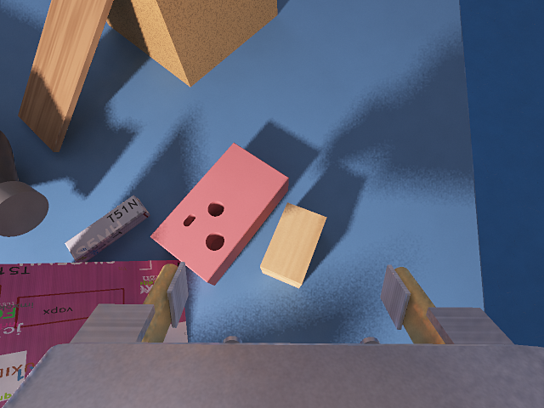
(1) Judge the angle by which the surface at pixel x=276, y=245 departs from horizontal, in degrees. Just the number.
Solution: 0
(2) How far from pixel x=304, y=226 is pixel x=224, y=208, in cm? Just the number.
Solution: 5
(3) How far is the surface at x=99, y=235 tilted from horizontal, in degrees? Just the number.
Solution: 1
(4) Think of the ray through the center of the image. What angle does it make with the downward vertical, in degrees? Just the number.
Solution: 21
